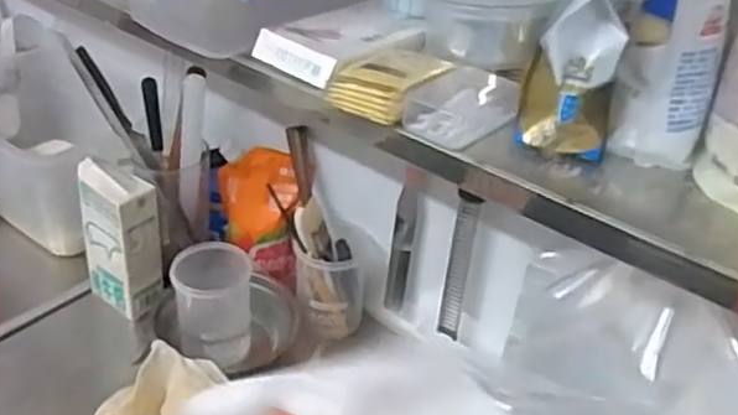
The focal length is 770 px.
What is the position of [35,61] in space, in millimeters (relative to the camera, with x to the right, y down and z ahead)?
(-567, -248, 1266)

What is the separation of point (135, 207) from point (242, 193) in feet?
0.532

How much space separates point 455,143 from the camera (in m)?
0.587

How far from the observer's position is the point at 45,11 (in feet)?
4.545

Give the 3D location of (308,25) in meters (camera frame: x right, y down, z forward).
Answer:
(-0.055, -0.167, 0.696)

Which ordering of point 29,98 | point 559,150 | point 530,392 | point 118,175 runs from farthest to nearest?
point 29,98
point 118,175
point 530,392
point 559,150

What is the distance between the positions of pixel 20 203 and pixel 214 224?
0.273m

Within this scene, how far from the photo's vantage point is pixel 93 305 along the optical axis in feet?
3.519

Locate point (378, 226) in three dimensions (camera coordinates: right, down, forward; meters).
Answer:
(0.014, 0.029, 1.202)

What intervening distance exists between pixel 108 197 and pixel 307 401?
686 mm

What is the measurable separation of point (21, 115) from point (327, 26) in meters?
0.802

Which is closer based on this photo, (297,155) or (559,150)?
(559,150)

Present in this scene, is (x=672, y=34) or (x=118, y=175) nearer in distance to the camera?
(x=672, y=34)

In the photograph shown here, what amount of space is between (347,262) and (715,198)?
0.512 meters

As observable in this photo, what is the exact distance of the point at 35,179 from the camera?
39.91 inches

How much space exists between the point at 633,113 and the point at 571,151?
49 millimetres

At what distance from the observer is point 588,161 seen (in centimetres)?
57.3

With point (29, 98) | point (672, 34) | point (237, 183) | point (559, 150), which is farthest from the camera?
point (29, 98)

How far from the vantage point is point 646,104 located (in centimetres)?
54.5

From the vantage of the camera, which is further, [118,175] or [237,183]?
[237,183]

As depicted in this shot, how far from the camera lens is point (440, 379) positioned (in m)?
0.338

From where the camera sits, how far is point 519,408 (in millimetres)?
829

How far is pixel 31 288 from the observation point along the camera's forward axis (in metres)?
1.168
